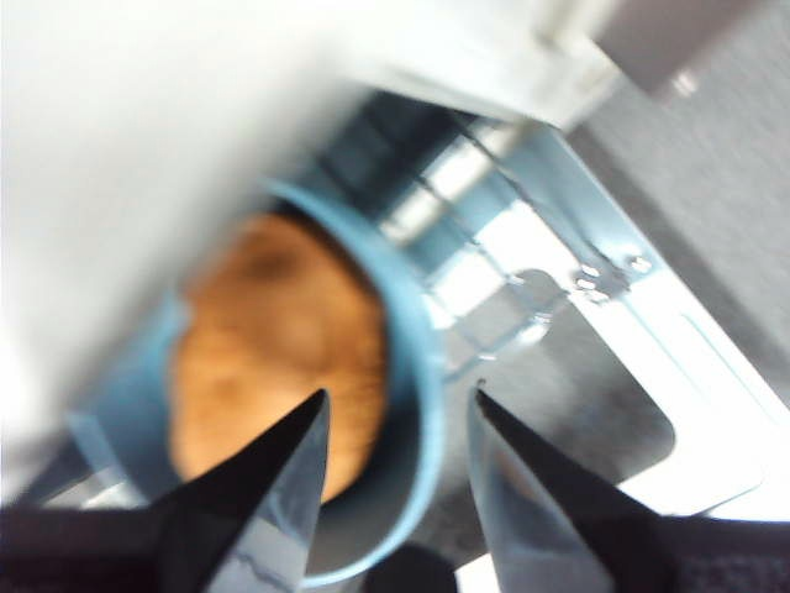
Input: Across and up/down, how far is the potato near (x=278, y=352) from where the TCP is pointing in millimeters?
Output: Left 33 mm / up 6 mm
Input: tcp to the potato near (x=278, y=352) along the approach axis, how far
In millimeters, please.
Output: 14 mm
